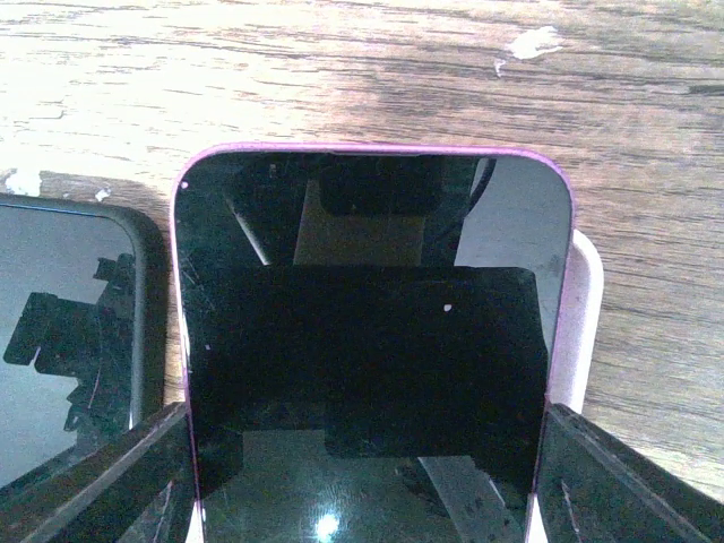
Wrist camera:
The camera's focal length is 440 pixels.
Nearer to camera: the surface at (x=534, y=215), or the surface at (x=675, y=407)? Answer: That's the surface at (x=534, y=215).
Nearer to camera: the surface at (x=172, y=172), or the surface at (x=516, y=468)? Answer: That's the surface at (x=516, y=468).
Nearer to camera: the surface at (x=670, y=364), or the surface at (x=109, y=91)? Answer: That's the surface at (x=670, y=364).
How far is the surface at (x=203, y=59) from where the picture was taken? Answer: It's 5.0 inches away.
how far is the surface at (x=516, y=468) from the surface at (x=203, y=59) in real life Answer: It comes to 5.2 inches.
